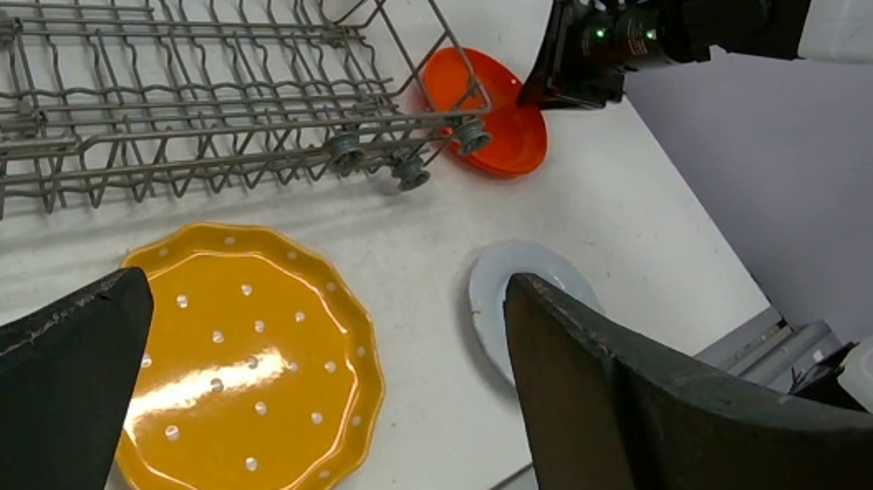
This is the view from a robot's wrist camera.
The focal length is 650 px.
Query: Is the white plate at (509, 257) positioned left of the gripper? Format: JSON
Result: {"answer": false}
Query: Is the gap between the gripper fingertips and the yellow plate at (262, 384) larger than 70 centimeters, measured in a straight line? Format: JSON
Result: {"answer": false}
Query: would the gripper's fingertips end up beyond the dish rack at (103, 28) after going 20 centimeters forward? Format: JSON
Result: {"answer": false}
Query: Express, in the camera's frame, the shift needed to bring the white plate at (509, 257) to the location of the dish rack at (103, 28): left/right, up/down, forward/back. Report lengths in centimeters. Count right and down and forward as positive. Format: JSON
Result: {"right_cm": -33.5, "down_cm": -18.5, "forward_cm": -6.0}
